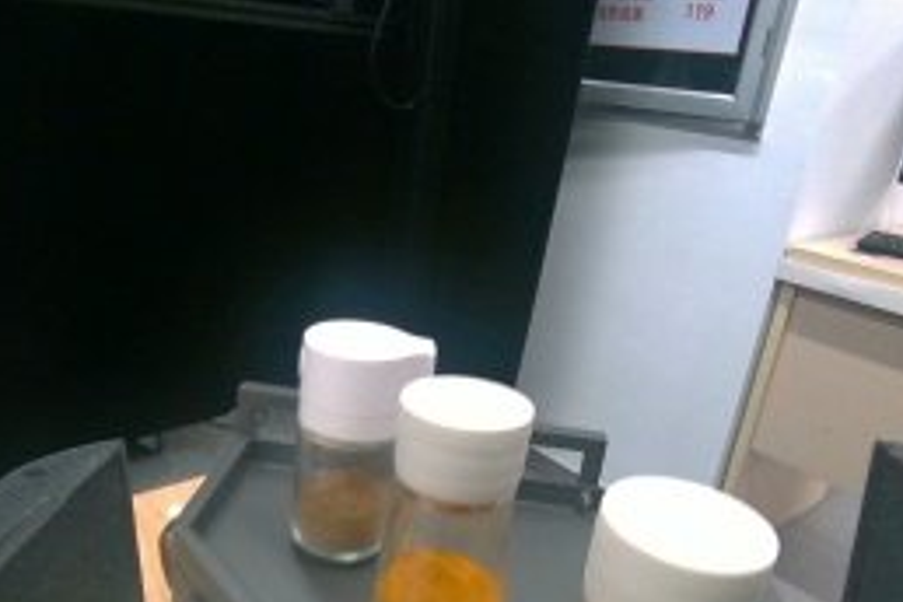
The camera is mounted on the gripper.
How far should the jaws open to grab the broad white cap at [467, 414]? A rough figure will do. 5 cm
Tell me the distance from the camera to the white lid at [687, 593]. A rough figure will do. 23 cm
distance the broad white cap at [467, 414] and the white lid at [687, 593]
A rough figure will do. 11 cm
